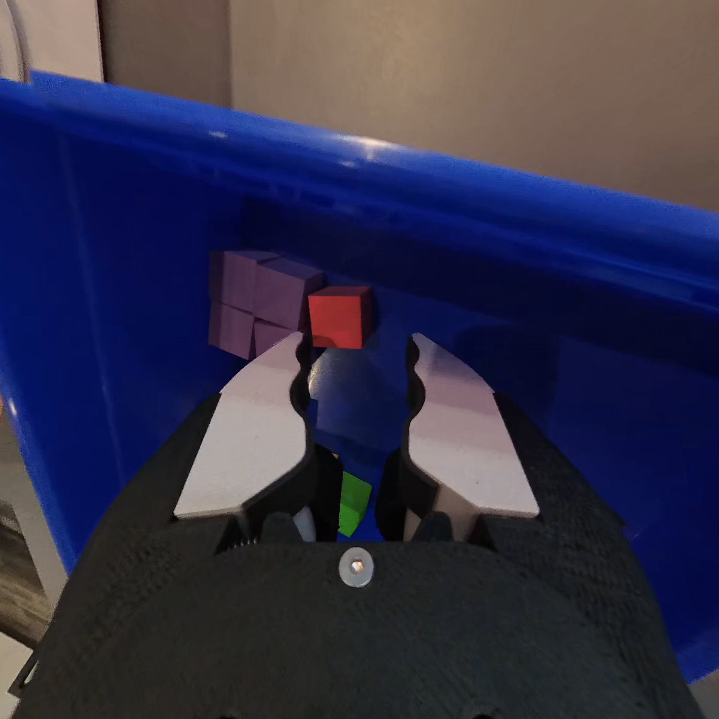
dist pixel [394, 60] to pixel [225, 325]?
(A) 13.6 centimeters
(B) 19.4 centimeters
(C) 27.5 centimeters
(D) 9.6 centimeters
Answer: A
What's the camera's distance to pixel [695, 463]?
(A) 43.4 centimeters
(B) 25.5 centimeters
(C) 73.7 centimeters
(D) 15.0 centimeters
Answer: D
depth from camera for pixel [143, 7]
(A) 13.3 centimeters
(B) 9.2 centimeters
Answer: A
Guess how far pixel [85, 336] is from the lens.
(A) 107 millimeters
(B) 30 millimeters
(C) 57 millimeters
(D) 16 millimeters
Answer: A
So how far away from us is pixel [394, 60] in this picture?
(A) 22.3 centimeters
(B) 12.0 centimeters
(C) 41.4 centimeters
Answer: B
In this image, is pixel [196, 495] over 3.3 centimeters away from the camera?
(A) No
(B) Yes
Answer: B
